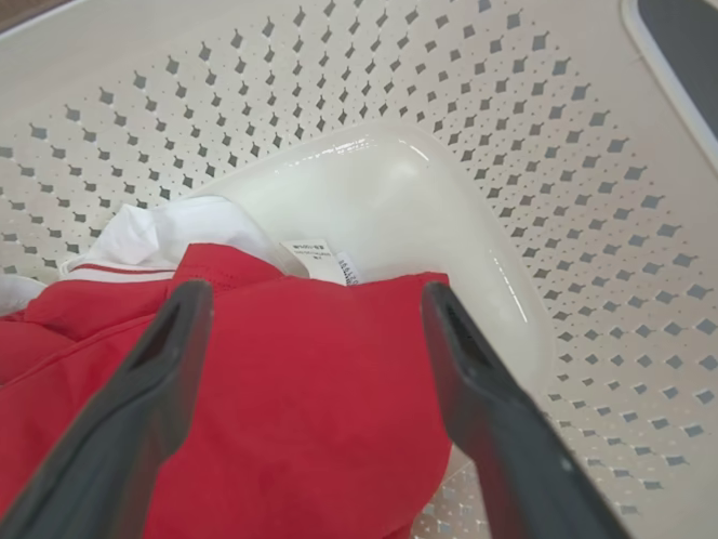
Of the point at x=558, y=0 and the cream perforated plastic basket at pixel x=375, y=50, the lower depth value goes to the point at x=558, y=0.
